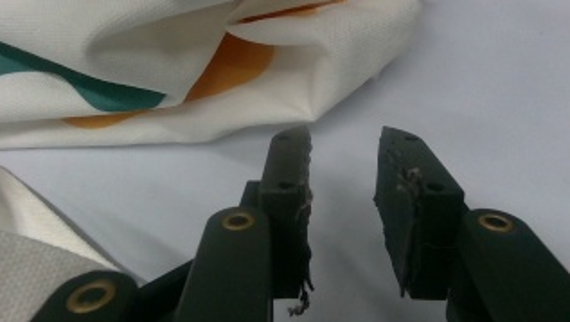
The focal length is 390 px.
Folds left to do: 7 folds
Question: How far off is pixel (67, 108) from the point near (130, 36), in centimeters?
Answer: 5.1

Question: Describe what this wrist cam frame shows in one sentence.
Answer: A dark gripper with worn, ragged jaw pads points over a pale surface towards a bunched white cloth with green and orange shapes, with some grey and cream material at the lower left.

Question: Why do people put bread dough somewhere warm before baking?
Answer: Warmth helps the yeast work faster so the dough rises.

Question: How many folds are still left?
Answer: 7 folds

Question: Say which is nearer to the lens: pixel (302, 281) or pixel (67, 128).
Answer: pixel (302, 281)

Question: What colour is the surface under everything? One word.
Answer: White

Question: I want to know how far the point near (130, 36) is from the camera. Report lengths in centimeters.
Answer: 10.9

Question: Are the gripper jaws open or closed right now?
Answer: The gripper jaws are open.

Question: Quick one: depth of pixel (67, 108), in centimeters?
Answer: 14.3

